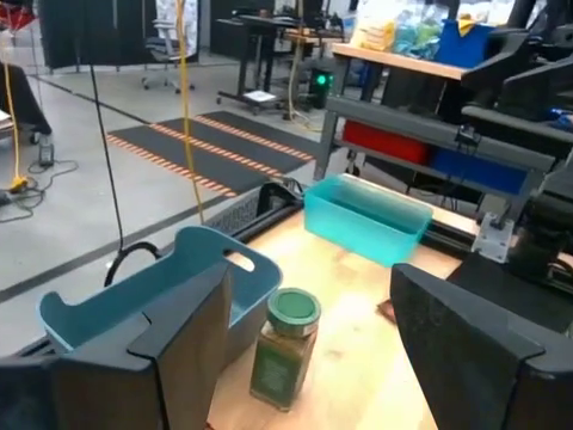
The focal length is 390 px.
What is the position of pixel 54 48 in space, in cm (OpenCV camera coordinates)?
(-283.9, -203.6, 460.0)

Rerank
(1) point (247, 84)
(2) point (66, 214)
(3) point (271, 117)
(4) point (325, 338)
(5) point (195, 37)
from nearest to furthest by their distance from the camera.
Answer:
(4) point (325, 338) → (2) point (66, 214) → (3) point (271, 117) → (1) point (247, 84) → (5) point (195, 37)

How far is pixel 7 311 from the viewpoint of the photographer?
144.7 centimetres

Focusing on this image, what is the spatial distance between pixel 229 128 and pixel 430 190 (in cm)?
205.1

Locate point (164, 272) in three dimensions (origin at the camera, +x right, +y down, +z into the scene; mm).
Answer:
(-139, 66, 433)

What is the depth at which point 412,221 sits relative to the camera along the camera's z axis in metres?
0.648

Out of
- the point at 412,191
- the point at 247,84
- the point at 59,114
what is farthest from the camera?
the point at 247,84

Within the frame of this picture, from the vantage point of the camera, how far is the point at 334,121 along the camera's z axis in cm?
248.5

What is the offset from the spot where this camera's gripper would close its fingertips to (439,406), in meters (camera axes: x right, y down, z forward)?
(0.027, 0.021, -0.027)

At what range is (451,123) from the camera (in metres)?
2.254

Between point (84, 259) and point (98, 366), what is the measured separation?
6.563 ft

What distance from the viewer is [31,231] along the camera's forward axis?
1.926 m

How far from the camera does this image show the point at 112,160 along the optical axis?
9.314 feet

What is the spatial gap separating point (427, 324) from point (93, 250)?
2047mm

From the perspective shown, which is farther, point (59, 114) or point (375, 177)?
point (59, 114)

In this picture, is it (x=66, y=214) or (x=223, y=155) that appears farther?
(x=223, y=155)

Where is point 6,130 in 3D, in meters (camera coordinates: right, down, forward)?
(-1.943, -0.585, 2.593)

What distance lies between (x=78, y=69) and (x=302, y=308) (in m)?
5.715

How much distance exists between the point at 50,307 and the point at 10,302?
1.502 m

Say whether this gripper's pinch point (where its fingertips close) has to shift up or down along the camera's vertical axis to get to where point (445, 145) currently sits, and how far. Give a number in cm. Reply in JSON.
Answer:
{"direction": "up", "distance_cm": 40.9}

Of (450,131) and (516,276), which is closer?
(516,276)

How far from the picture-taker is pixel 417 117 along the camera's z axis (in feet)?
7.501

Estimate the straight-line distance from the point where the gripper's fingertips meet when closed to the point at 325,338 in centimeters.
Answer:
34.9

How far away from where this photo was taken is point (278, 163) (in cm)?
329.7

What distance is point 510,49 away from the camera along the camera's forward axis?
14.48 inches

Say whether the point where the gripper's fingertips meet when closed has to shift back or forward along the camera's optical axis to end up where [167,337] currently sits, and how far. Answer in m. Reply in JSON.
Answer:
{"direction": "back", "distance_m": 0.045}

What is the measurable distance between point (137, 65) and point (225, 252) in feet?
19.296
